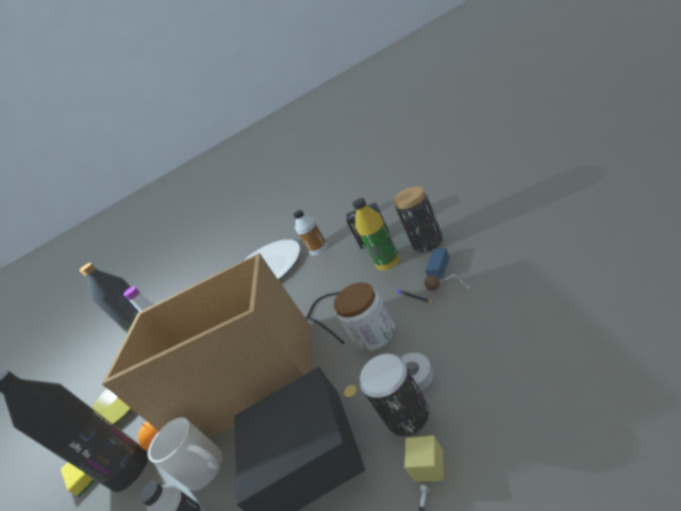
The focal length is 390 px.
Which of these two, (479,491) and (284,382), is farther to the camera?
(284,382)

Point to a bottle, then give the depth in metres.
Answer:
(72,431), 0.692 metres

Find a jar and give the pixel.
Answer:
(418, 219)

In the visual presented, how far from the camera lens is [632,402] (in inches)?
19.44

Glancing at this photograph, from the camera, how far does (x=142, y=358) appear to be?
0.780 m

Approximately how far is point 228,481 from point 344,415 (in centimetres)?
23.4

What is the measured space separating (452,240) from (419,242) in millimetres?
81

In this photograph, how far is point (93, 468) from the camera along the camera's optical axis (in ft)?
2.378

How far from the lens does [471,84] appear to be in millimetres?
1777

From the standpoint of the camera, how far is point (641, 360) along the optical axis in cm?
52.9

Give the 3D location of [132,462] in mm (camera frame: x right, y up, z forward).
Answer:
(-408, -406, 768)

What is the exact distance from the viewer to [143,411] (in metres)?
0.715

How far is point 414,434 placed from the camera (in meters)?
0.589

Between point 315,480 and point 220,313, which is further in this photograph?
point 220,313

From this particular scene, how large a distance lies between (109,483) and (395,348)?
1.987 feet

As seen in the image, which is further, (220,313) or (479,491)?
(220,313)

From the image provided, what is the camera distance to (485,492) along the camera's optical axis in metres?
0.488

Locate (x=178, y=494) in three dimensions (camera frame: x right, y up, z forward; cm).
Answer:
(-25.1, -36.9, 60.6)

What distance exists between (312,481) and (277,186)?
58.71 inches
